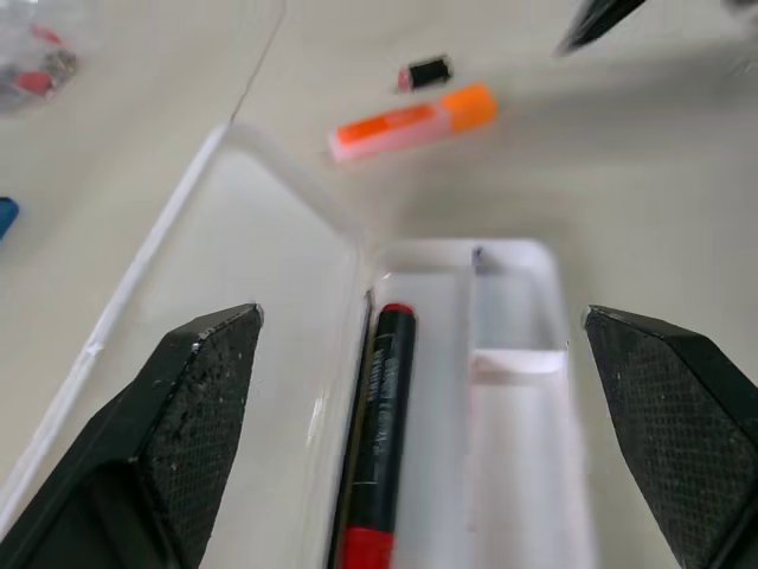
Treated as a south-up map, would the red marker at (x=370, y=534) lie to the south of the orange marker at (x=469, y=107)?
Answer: no
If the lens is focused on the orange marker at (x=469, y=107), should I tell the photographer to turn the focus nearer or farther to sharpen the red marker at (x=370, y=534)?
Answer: nearer
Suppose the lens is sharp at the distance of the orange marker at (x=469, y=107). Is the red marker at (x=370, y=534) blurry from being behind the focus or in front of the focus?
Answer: in front of the focus
